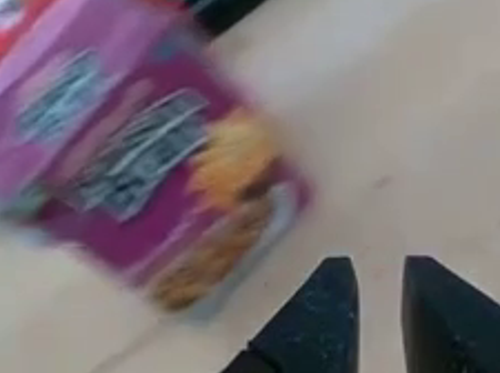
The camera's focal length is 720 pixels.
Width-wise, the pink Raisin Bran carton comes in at 7.1 cm.
